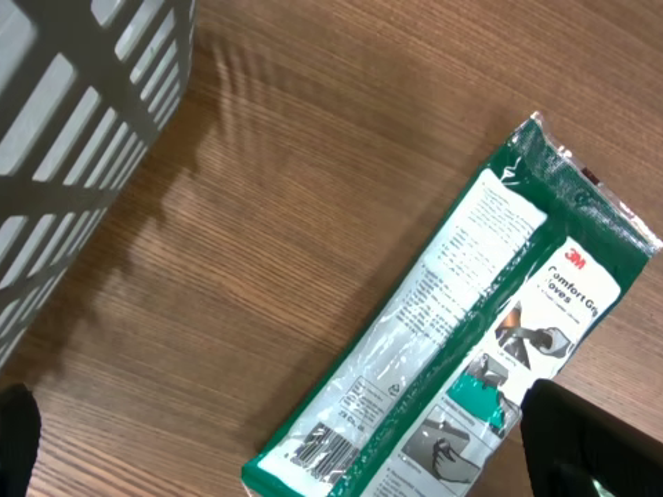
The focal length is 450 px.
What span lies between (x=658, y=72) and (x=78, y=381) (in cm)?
44.9

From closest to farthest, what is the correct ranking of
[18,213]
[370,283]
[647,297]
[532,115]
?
[18,213], [370,283], [532,115], [647,297]

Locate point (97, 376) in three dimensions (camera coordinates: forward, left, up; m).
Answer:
(0.264, 0.145, -0.079)

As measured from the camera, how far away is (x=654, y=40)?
1.116 ft

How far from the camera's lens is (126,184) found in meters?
0.262

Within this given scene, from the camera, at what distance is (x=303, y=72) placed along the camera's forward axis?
28.6 centimetres

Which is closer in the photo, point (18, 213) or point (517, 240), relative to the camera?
point (18, 213)

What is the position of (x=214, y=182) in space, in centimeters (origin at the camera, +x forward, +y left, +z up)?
(27.5, 7.3, 4.1)

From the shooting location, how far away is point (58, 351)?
0.848ft

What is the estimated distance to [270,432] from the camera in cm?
28.9

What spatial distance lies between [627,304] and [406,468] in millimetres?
200

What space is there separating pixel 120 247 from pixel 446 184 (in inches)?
8.46

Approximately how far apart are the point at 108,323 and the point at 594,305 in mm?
319

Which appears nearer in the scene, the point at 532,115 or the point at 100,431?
the point at 100,431

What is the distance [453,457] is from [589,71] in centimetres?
28.3

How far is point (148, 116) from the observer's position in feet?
0.710

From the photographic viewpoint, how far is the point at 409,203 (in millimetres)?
304

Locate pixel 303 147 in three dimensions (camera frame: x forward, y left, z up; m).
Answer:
(0.287, 0.019, 0.065)

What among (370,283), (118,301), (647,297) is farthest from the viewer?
(647,297)

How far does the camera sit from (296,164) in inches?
11.25

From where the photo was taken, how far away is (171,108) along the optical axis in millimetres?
252

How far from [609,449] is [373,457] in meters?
0.238

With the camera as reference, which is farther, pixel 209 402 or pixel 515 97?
pixel 515 97
